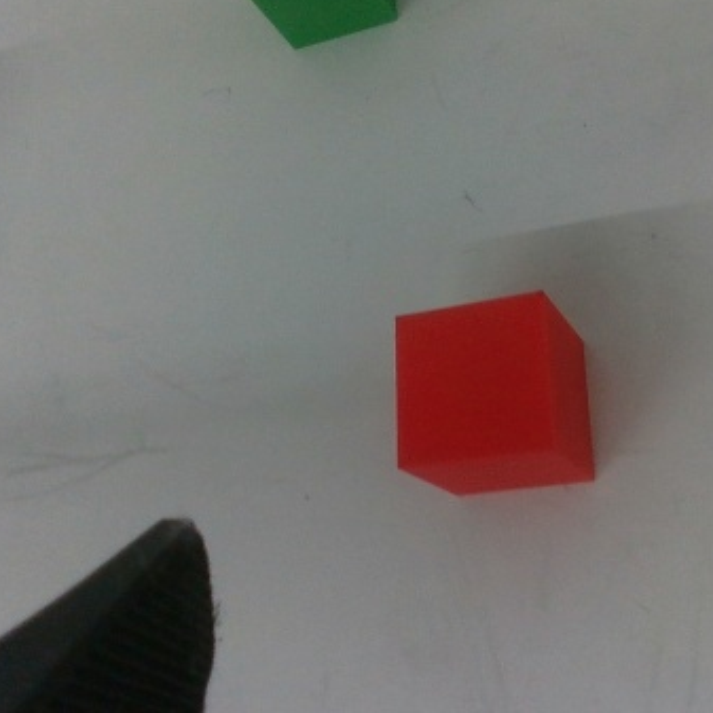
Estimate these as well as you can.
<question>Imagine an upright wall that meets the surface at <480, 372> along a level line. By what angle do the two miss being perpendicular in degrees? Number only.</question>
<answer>2</answer>
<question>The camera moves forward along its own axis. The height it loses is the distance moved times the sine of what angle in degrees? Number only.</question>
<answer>57</answer>
